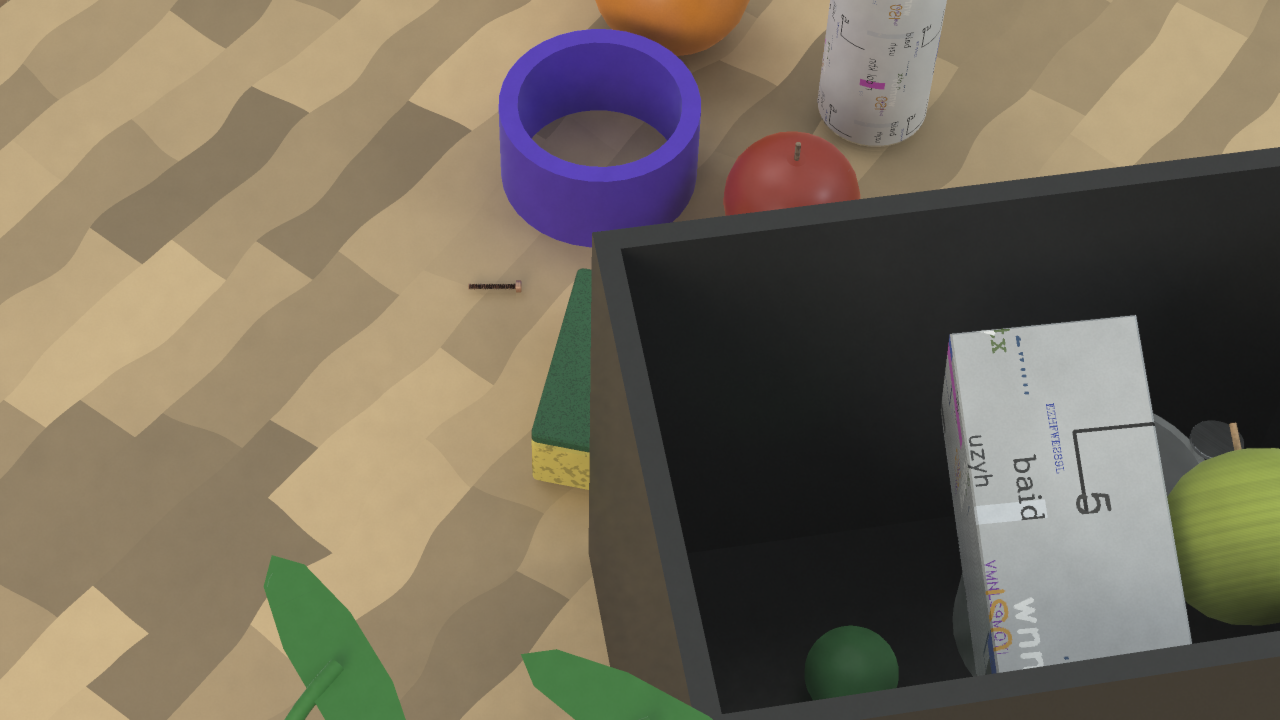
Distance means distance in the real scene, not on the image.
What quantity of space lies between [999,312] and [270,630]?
1.080ft

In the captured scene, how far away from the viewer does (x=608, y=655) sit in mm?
985

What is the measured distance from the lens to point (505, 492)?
1033mm

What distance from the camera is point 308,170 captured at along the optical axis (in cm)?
113.4

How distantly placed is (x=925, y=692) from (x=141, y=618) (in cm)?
39.2

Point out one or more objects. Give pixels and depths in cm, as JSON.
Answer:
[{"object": "box", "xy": [1059, 495], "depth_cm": 81.8}, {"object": "bolt", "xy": [498, 286], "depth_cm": 109.2}]

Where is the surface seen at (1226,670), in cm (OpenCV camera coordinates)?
(18.4, 9.7, 74.7)

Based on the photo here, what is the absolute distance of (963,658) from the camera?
985 mm

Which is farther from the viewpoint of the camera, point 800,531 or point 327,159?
point 327,159

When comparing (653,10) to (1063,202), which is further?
(653,10)

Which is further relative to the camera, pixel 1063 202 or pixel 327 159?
pixel 327 159

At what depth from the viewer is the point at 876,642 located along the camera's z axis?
0.952 meters

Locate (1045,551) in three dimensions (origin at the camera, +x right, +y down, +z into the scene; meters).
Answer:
(0.138, 0.065, 0.811)

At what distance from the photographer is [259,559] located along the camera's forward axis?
1010mm

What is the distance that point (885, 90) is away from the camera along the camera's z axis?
1112 mm

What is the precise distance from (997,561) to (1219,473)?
3.31 inches

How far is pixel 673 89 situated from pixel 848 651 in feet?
0.995

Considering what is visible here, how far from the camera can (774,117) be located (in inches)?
45.67
